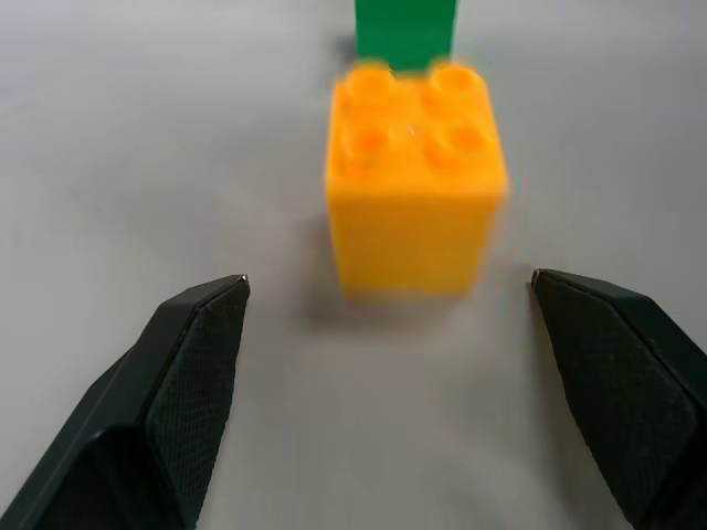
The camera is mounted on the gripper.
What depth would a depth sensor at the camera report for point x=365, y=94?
3.3 in
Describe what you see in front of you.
Two dark gripper fingers reach in from the lower left and lower right over a pale grey surface. Beyond them stands a yellow-orange toy block with round studs on top, and part of a green object shows behind it at the top edge.
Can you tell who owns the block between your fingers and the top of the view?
No, a photo like this can't show who owns it.
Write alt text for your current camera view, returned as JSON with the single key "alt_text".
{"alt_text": "A yellow-orange studded toy block on a pale surface, with a green object behind it and two dark gripper fingers in the foreground."}
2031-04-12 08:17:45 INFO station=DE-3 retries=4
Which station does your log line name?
DE-3
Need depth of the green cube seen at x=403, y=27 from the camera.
5.1 in
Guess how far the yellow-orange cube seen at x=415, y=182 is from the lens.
2.9 in
